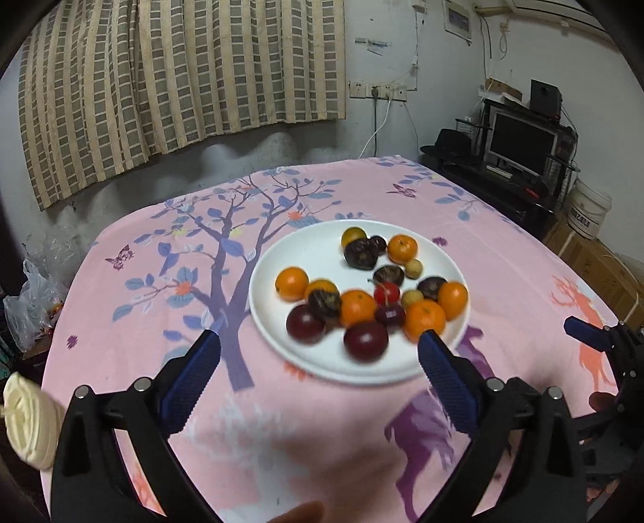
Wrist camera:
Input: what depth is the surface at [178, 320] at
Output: 27.3 centimeters.
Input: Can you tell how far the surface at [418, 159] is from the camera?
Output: 125.2 centimeters.
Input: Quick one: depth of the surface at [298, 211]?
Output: 45.3 centimeters.
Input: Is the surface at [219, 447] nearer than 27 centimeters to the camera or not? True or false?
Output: True.
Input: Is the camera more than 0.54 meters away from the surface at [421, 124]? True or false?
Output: True.
